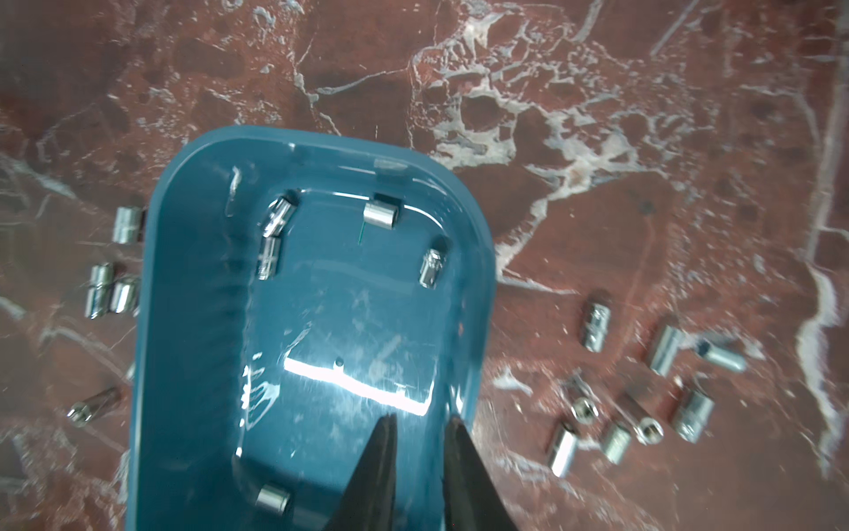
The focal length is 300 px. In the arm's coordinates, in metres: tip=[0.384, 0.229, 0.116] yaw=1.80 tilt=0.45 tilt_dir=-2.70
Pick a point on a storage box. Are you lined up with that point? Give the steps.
Storage box: pixel (193, 321)
Where the gripper would land: (434, 341)
Error right in the picture ≈ -0.136 m
Error up in the picture ≈ 0.016 m
Picture right, in the arm's axes = (cos(yaw), sin(yaw)) = (cos(1.80), sin(1.80)) = (-0.227, 0.974)
Picture up, in the arm's axes = (-sin(yaw), cos(yaw)) = (-0.974, -0.227)
Move = error right × picture right + error up × picture up = -0.136 × (-0.227, 0.974) + 0.016 × (-0.974, -0.227) = (0.015, -0.136) m
Goal = tip + move = (0.384, 0.229) + (0.015, -0.136) = (0.399, 0.093) m
Length of the move = √(0.015² + (-0.136)²) = 0.137 m
Lined up (within 0.02 m)? 0.137 ≥ 0.02, so no
